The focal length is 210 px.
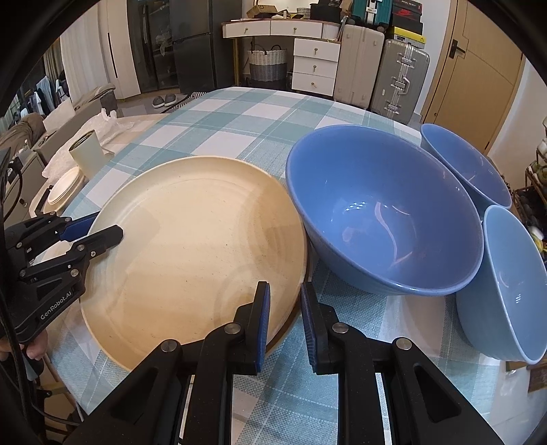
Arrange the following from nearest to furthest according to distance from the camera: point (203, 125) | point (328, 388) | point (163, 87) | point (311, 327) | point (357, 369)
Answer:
point (357, 369) → point (311, 327) → point (328, 388) → point (203, 125) → point (163, 87)

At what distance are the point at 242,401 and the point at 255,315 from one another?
4.52 inches

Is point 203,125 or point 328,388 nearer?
point 328,388

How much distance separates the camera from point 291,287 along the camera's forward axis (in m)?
0.146

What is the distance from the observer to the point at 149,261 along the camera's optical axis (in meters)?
0.170

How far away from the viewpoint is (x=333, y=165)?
192mm

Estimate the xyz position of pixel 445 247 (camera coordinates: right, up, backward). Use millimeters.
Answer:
(154, -11, -156)

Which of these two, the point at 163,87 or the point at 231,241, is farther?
the point at 163,87

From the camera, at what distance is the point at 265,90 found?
0.485 metres

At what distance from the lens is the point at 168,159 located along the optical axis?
0.298 m

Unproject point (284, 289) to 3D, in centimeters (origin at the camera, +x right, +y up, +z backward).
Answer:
(0.1, -3.9, -15.0)

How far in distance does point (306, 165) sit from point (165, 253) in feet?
0.485

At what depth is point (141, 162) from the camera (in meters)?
0.295

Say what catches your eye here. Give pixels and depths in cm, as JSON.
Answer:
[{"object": "plate", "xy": [191, 246], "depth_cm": 17.9}, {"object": "large blue bowl", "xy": [379, 212], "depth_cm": 21.5}]

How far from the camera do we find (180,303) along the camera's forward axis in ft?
0.515

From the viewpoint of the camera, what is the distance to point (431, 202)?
18.2 centimetres

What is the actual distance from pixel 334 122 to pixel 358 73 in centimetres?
145.3

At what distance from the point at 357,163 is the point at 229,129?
0.262 m
